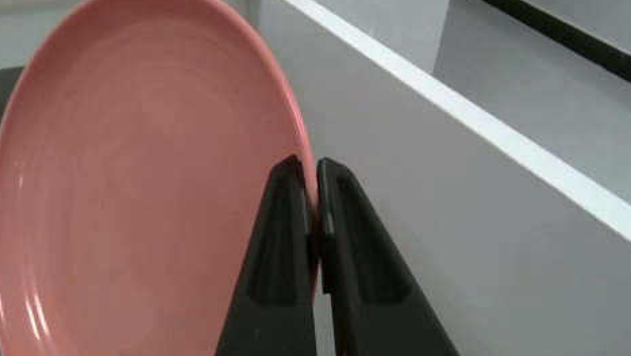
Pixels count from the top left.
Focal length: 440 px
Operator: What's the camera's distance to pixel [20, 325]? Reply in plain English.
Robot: Along the camera's viewing axis, pixel [20, 325] is 169 millimetres out.
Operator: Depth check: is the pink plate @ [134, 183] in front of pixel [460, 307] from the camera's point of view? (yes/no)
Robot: yes
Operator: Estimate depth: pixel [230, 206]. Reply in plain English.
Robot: Relative to the camera, pixel [230, 206] sits at a depth of 145 millimetres.
